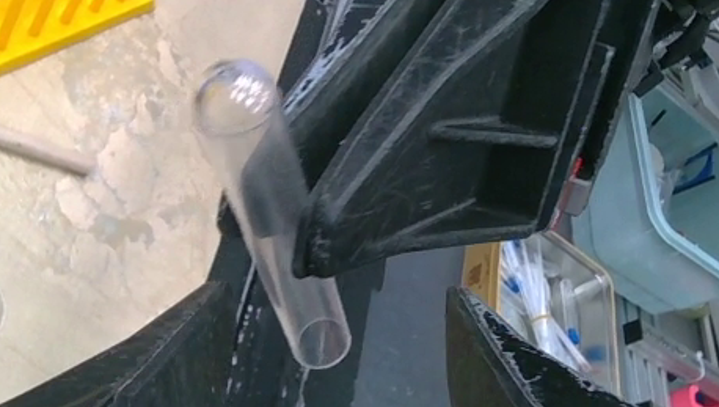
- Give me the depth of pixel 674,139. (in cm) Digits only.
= 98
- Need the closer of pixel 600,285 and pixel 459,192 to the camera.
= pixel 459,192
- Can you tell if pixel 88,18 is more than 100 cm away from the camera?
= No.
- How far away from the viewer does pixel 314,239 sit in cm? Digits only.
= 11
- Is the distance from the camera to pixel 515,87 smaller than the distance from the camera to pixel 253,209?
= No.
